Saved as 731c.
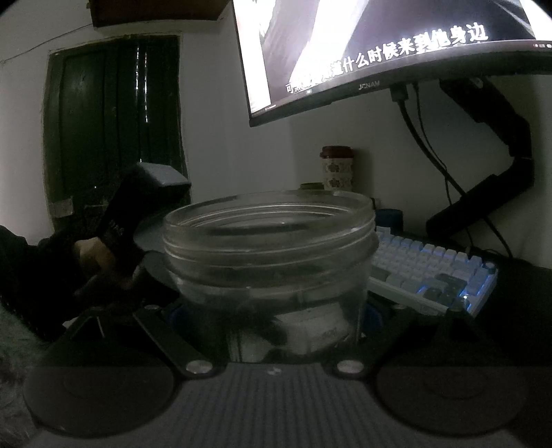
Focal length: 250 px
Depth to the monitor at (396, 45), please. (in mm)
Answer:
about 208 mm
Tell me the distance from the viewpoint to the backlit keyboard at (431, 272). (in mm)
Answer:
about 290 mm
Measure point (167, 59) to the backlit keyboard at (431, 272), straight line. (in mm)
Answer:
about 1568 mm
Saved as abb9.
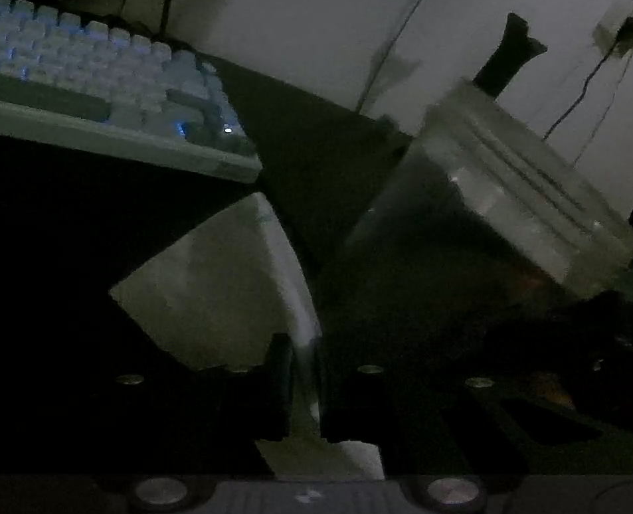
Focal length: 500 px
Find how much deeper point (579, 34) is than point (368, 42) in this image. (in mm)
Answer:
about 208 mm
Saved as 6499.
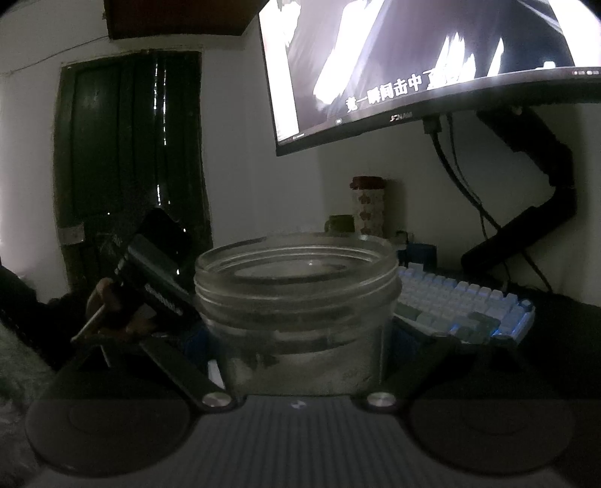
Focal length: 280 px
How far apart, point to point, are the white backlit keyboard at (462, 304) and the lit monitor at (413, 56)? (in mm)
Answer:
about 305 mm
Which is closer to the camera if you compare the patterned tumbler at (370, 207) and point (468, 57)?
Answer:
point (468, 57)
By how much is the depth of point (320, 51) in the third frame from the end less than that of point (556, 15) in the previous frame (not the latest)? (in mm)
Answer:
486 mm
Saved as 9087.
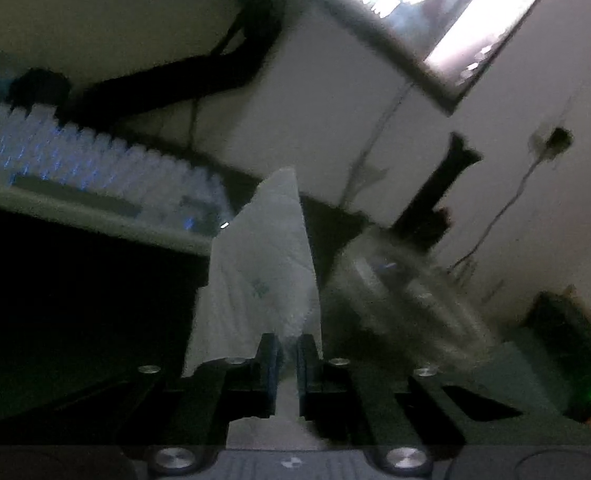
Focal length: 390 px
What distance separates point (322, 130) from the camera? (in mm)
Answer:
about 681 mm
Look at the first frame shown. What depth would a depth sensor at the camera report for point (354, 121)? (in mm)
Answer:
about 618 mm
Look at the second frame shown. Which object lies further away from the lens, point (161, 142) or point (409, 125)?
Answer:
point (409, 125)
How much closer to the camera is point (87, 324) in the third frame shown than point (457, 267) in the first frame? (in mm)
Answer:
52 mm
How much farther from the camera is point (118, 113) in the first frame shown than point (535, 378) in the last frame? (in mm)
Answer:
898 mm
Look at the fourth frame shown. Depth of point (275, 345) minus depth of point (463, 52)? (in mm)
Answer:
about -256 mm
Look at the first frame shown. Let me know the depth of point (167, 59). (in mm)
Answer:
about 1152 mm
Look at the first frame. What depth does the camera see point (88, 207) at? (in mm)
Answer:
about 1122 mm
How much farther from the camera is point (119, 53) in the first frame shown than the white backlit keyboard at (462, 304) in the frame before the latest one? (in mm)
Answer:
695 mm
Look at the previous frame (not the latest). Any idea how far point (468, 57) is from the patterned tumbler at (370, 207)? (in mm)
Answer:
about 472 mm
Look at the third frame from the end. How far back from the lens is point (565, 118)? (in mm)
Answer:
about 1075 mm
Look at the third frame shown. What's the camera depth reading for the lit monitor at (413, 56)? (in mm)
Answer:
about 239 mm
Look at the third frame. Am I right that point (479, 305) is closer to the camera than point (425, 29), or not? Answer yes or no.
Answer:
no
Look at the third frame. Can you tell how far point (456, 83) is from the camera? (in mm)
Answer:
about 211 mm
